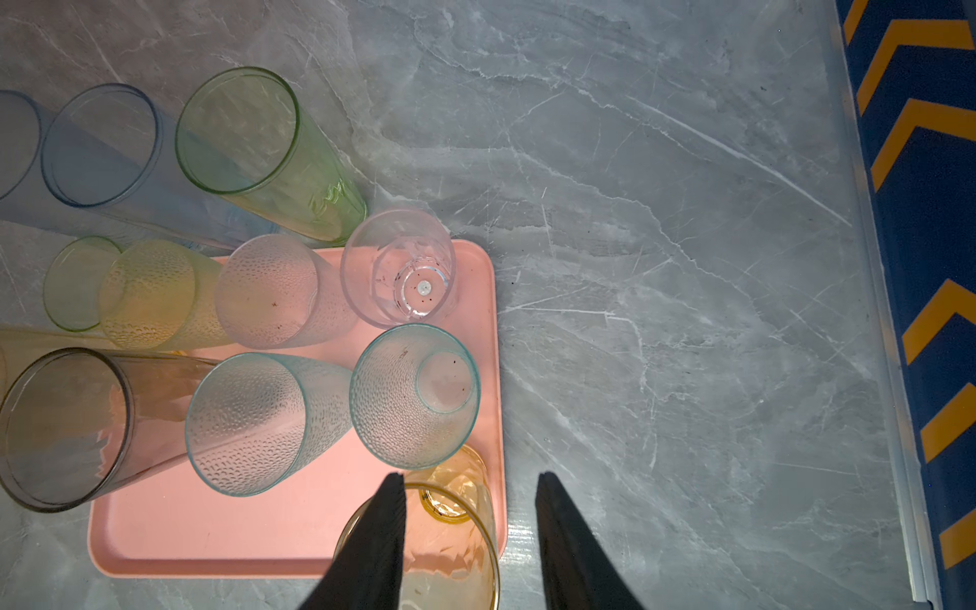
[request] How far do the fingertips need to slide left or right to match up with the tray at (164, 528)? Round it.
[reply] 0.29 m left
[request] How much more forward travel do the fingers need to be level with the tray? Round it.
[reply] 0.13 m
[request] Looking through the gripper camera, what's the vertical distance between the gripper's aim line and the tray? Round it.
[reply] 0.23 m down
